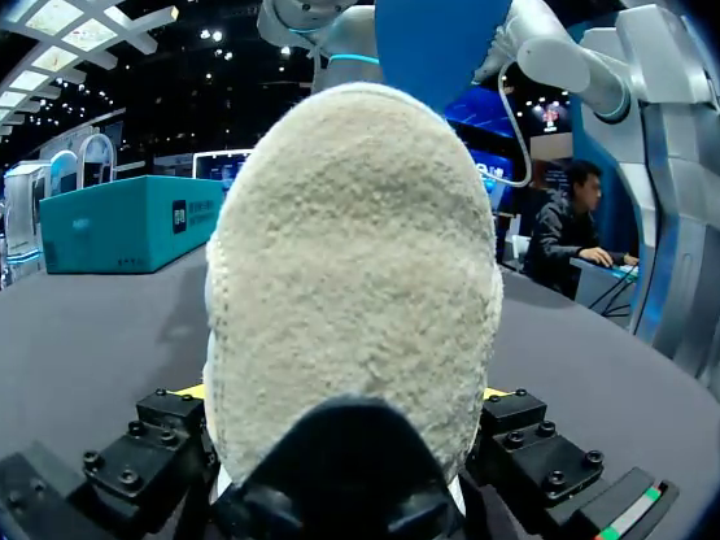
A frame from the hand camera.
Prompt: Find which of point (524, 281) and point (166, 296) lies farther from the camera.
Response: point (524, 281)

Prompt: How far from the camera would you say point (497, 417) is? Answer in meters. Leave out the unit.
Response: 0.061

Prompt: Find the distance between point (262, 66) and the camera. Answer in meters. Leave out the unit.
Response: 3.923

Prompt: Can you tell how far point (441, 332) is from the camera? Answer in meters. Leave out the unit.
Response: 0.047

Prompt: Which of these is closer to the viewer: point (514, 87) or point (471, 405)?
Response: point (471, 405)

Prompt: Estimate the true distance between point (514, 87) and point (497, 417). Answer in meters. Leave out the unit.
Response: 5.343

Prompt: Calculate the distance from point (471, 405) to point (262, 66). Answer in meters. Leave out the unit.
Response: 5.804

